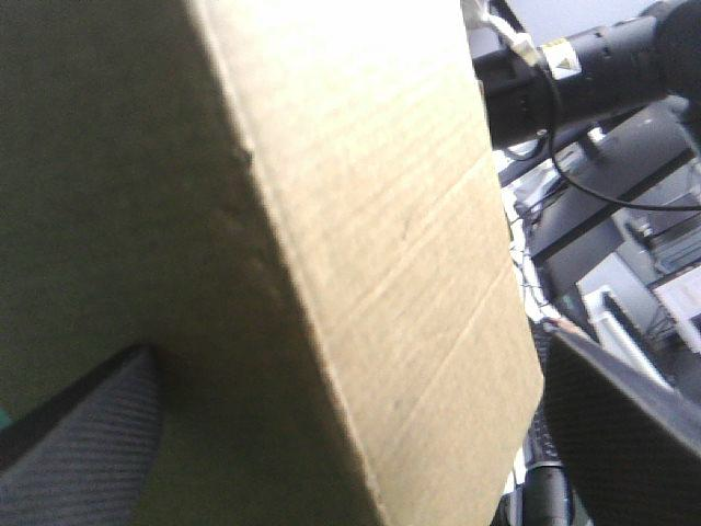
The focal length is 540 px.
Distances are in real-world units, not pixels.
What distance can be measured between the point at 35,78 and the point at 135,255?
0.040 metres

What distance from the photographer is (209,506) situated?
0.449 feet

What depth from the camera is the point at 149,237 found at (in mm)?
111

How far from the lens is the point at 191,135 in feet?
0.328

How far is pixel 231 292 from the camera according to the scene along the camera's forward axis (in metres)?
0.109

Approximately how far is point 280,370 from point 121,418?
31 millimetres

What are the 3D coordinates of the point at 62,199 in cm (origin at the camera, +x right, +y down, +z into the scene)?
(-6.0, -0.8, 11.6)

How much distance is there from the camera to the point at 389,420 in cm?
13.0

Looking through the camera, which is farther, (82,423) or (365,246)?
(365,246)

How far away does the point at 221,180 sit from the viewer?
101 millimetres

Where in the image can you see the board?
(362, 219)

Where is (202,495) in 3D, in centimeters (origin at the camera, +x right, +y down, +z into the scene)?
(-3.6, 6.5, 13.6)

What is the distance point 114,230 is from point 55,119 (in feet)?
0.080

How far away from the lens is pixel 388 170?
13.8 cm

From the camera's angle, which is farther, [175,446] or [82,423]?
[175,446]

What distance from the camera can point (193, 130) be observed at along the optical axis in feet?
0.326

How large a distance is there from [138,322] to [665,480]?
10.2 centimetres
